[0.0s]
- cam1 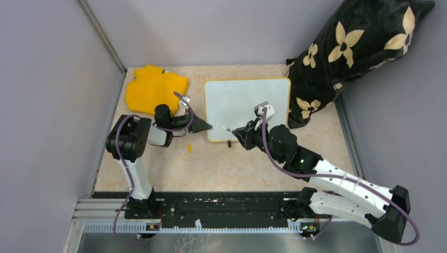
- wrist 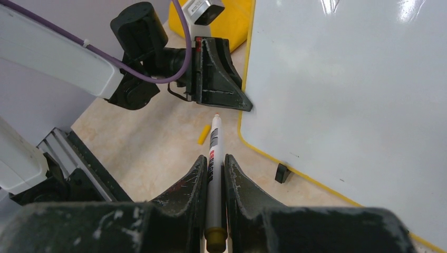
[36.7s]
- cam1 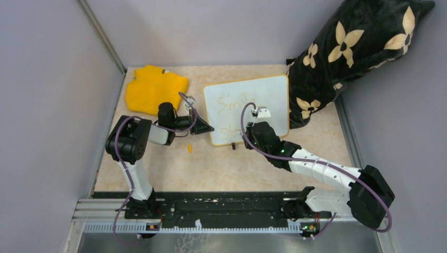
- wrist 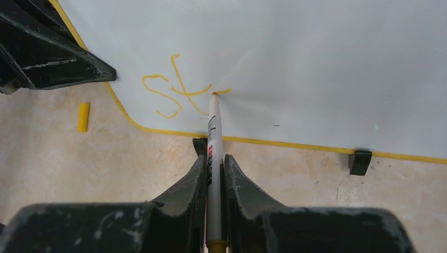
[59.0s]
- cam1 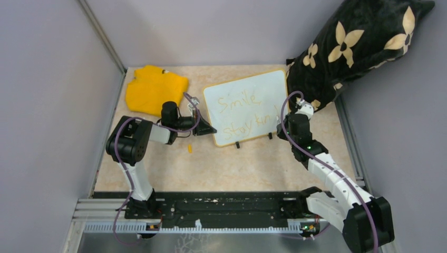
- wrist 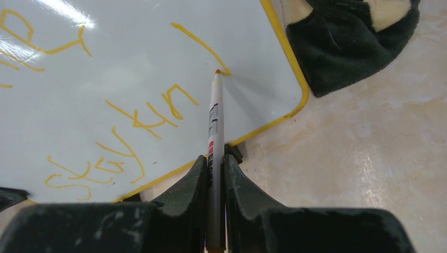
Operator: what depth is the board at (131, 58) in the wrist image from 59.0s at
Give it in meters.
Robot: around 0.171 m
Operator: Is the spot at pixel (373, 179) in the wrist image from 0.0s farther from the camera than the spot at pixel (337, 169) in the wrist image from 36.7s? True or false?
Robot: true
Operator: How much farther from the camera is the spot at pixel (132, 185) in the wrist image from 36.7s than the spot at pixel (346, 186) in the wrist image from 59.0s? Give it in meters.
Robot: 0.067 m
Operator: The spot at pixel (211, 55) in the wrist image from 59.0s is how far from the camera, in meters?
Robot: around 0.176 m
